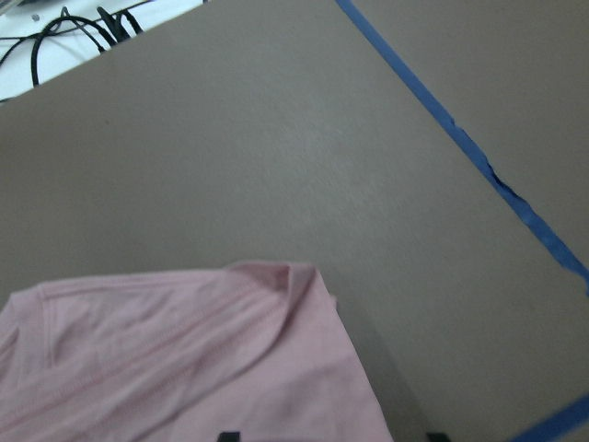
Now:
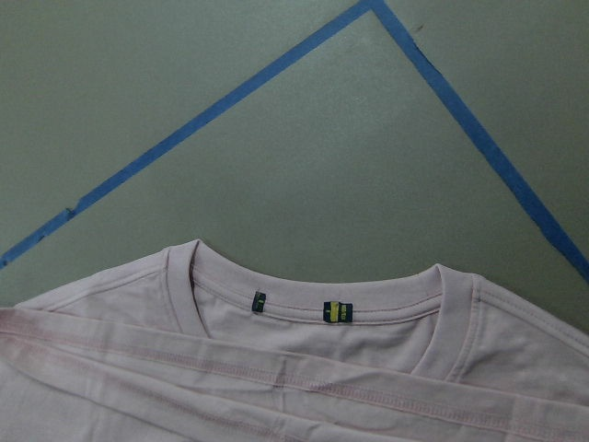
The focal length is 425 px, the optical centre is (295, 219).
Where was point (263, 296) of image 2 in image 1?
out of view
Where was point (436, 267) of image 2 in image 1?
out of view
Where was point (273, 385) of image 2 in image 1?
out of view
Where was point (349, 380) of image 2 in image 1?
out of view
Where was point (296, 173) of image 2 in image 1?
out of view
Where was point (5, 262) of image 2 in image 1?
out of view
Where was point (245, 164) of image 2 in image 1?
out of view
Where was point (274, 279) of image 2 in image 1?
out of view
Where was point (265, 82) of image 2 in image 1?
out of view
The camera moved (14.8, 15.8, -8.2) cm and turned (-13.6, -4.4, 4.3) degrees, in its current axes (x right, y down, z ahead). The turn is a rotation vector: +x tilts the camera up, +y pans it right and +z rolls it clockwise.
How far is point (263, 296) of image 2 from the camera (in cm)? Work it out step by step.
Match in image 1: out of view, so can't triangulate
Depth by eye ≈ 27.1 cm
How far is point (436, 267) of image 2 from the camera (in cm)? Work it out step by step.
Match in image 1: out of view, so can't triangulate
Depth by eye ≈ 24.8 cm
